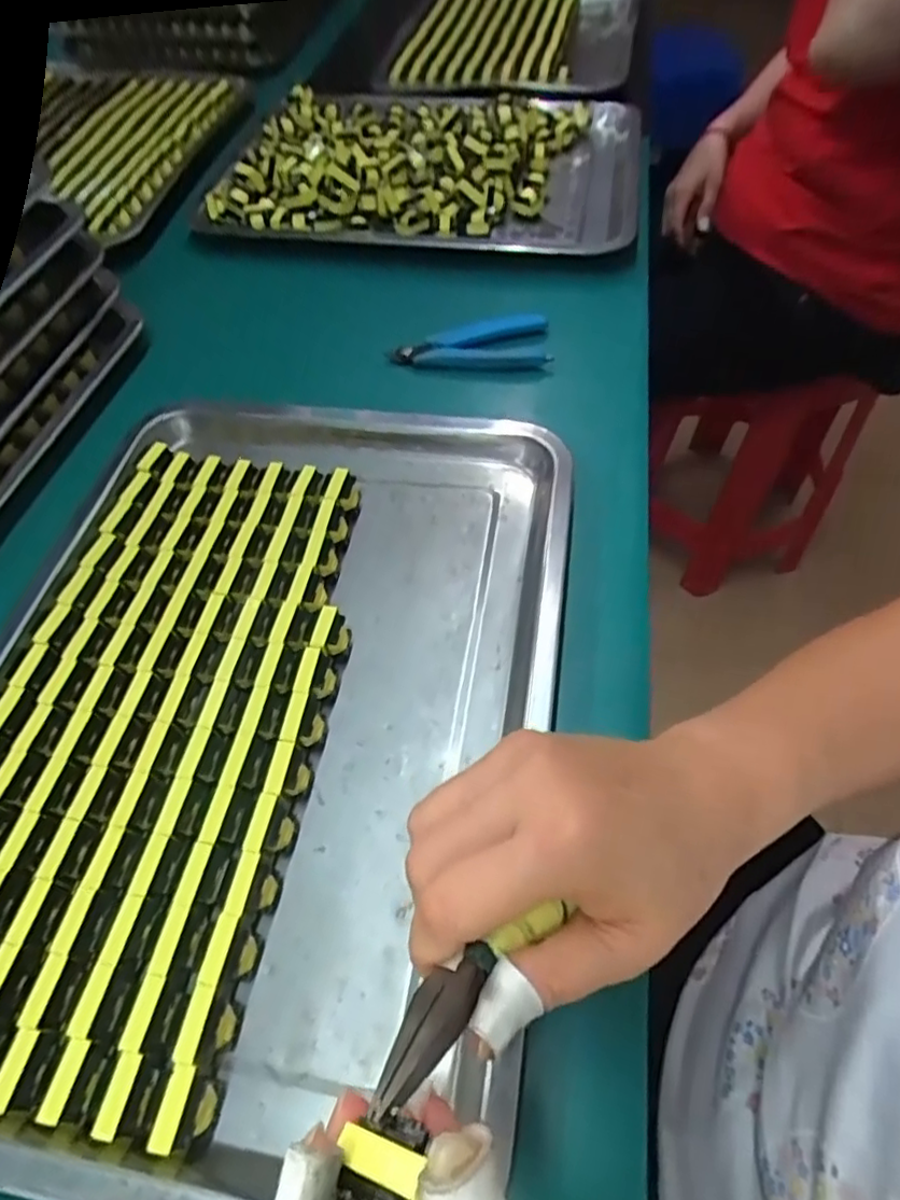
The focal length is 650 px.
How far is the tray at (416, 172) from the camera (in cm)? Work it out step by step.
Edges: (203, 194), (636, 219)
True size ≈ 40.4 cm
Apparent size = √((636 - 203)² + (219 - 194)²) = 434 px
Depth = focal length · true size / apparent size = 650 · 40.4 / 434 = 60.5 cm
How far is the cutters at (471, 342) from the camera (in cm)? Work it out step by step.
Edges: (388, 353), (544, 343)
True size ≈ 11.5 cm
Apparent size = √((544 - 388)² + (353 - 343)²) = 156 px
Depth = focal length · true size / apparent size = 650 · 11.5 / 156 = 47.9 cm
